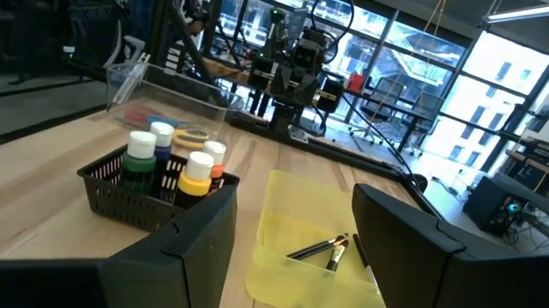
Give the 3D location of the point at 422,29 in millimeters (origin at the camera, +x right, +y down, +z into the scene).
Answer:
(2045, -1722, 3918)

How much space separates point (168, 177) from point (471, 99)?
16.003 feet

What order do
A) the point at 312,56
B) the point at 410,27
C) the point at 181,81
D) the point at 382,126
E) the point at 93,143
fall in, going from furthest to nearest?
the point at 382,126
the point at 410,27
the point at 181,81
the point at 312,56
the point at 93,143

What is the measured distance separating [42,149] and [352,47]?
14.118 ft

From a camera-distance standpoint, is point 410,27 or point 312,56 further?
point 410,27

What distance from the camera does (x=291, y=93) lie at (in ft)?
1.832

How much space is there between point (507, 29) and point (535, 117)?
122.6cm

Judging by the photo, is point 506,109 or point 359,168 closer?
point 359,168

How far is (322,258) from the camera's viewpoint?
0.375m

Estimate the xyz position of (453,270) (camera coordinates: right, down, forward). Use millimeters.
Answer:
(36, 24, 58)

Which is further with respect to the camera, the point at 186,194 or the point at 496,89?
the point at 496,89

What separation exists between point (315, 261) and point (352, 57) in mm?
4267

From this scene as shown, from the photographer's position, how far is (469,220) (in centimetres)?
312.7

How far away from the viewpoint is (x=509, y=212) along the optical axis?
116.14 inches

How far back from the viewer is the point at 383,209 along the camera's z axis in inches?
3.32

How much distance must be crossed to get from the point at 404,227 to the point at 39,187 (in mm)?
395

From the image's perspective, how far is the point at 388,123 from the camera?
14.656ft

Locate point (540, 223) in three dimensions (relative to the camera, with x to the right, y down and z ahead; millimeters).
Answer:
(2638, 686, 2823)

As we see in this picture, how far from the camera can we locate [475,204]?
323.9 cm

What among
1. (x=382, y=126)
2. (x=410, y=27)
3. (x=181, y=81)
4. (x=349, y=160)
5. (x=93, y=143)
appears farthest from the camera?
(x=382, y=126)

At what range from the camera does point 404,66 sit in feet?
13.510

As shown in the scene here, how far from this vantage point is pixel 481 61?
3949 millimetres

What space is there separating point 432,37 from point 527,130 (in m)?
1.702
